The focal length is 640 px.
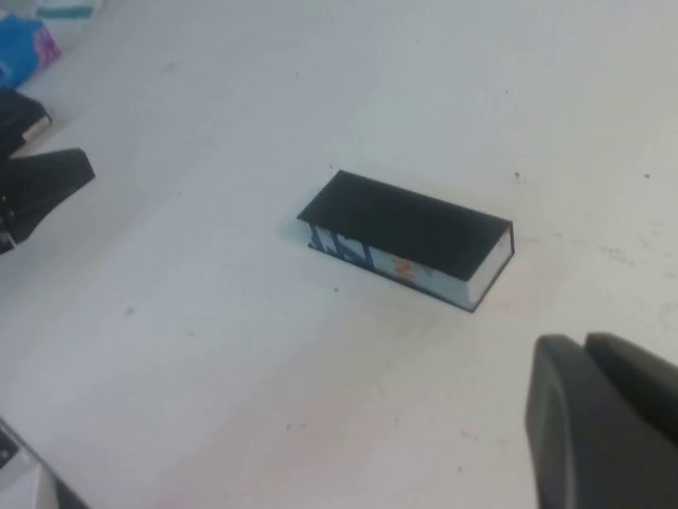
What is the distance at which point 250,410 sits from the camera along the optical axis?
488 millimetres

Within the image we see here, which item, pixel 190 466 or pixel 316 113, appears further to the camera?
pixel 316 113

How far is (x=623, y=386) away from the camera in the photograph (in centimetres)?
9.6

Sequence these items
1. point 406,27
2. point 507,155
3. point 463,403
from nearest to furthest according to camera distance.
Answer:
point 463,403 → point 507,155 → point 406,27

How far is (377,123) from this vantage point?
677 mm

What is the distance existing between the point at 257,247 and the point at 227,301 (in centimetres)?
6.5

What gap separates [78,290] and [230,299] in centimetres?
17.3

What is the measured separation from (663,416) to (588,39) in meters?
0.673

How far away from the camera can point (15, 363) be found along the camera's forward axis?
0.593 m

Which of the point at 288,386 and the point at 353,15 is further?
the point at 353,15

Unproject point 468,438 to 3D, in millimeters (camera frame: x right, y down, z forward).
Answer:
(88, 114, 431)

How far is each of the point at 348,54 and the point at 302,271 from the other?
0.339 meters

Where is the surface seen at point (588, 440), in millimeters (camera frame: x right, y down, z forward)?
(29, 20, 75)

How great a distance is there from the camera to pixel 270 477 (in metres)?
0.448

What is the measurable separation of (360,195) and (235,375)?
18.6 cm

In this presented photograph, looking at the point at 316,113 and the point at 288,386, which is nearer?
the point at 288,386

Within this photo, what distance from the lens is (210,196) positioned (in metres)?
0.675

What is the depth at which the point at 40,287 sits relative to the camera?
65.5 centimetres

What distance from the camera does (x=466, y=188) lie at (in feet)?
1.909

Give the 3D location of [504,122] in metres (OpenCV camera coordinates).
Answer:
(0.162, -0.141, 0.625)

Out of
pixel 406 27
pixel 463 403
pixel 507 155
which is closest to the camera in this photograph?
pixel 463 403

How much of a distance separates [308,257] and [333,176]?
0.106m

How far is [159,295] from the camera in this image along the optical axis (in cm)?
59.9
